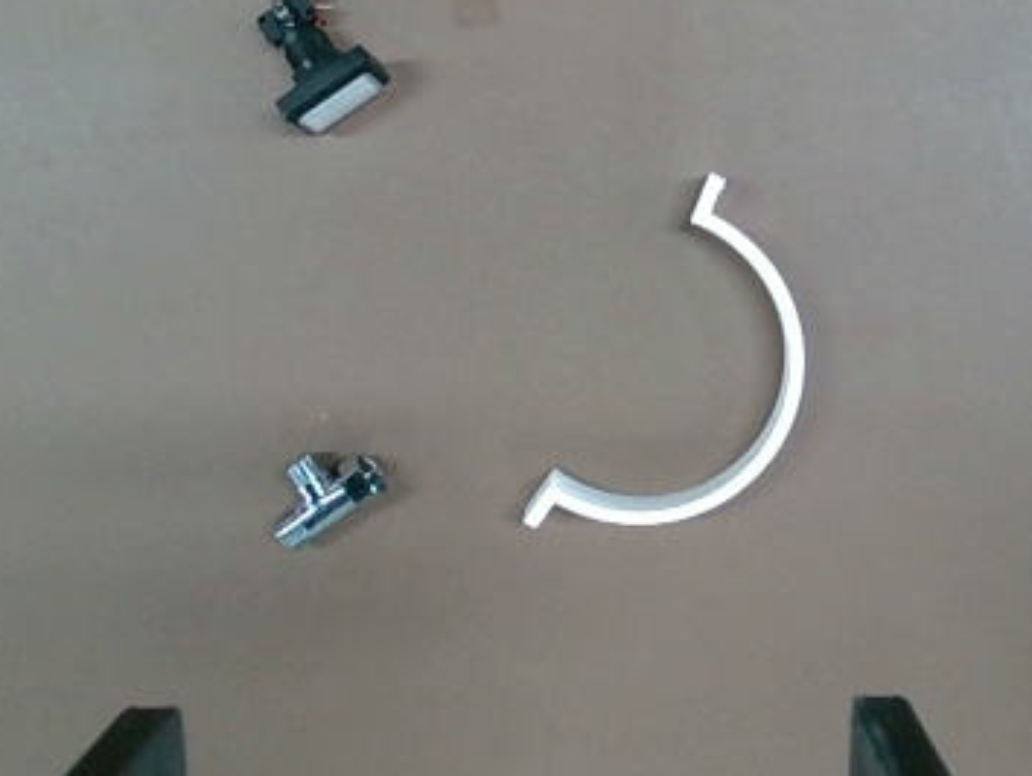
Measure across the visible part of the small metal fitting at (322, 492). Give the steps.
Real span: about 3.6 cm
Edge pixels: (298, 456), (338, 517)
Apparent span = sqrt((338 - 298)^2 + (517 - 456)^2) = 73 px
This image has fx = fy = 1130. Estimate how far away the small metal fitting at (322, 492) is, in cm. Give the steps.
Distance = focal length * real span / apparent span = 1130 * 3.6 / 73 = 55.7 cm
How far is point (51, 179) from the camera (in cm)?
57.0
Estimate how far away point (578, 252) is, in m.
0.56
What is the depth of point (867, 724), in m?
0.14
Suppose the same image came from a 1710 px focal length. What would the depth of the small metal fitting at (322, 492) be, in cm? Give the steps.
Distance = focal length * real span / apparent span = 1710 * 3.6 / 73 = 84.3 cm
